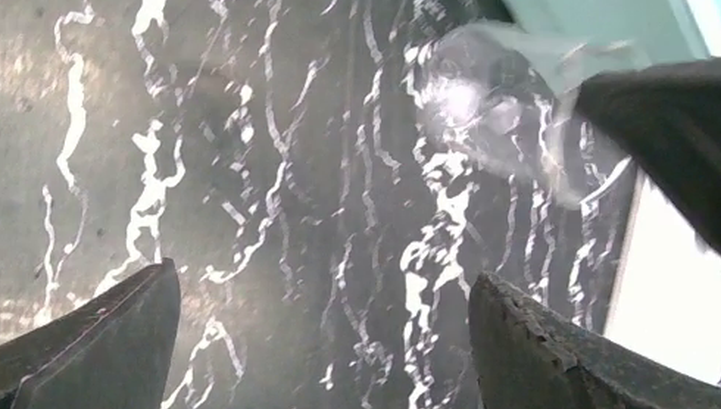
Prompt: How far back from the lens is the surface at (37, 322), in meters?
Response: Close to 0.298 meters.

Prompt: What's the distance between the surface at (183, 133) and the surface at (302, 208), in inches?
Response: I get 3.4 inches.

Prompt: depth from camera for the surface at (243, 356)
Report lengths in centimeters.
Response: 36.8 centimeters.

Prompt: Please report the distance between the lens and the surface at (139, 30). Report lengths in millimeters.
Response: Its depth is about 312 millimeters.

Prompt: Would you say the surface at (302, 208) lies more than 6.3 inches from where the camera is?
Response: yes

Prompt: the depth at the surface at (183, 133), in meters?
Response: Depth: 0.332 meters.

